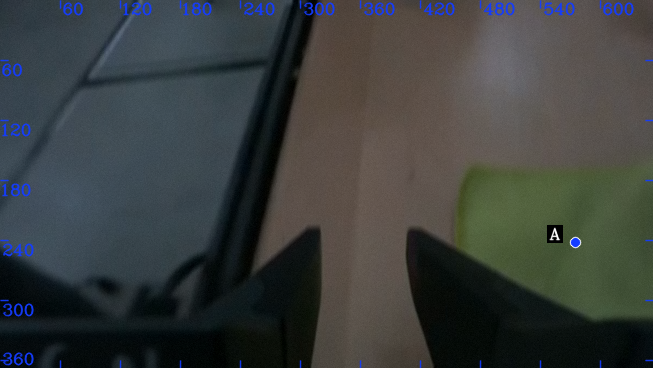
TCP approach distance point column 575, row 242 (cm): 3.4
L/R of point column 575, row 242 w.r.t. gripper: right
